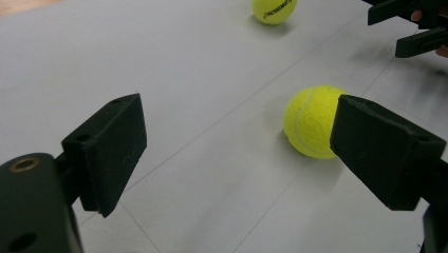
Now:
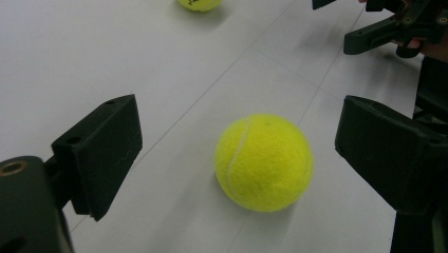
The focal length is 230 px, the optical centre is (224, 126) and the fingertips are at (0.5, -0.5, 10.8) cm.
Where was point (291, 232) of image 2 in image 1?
[340, 185]
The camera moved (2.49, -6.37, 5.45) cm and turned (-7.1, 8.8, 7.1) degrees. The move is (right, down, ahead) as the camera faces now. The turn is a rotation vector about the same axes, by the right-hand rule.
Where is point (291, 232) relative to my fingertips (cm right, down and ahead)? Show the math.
Same point in image 1: (340, 185)
Lens distortion: small
Corrected for the turn = (340, 185) rotated by (7.1, -8.8, -7.1) degrees = (301, 141)
Parallax in y = 141 - 232 = -91 px
Pixels from centre = 141 - 126 = 15 px
Depth = (focal length · move down - pixels from centre · move ahead) / parallax = (230 · (-6.37) - 15 · 5.45) / (-91) = (-1465.1 - 81.75) / (-91) = -1546.85 / (-91) = 17.0 cm
Right of the camera = (x - centre x) · depth / focal length = (291 - 224) · 17.0 / 230 = 5.0 cm
Down from the camera = (y - centre y) · depth / focal length = (232 - 126) · 17.0 / 230 = 7.8 cm
Offset = (right, down, depth) - fingertips = (5.0, 7.8, 17.0) - (0.5, -0.5, 10.8) = (4.5, 8.3, 6.2) cm
Between the fingers? no
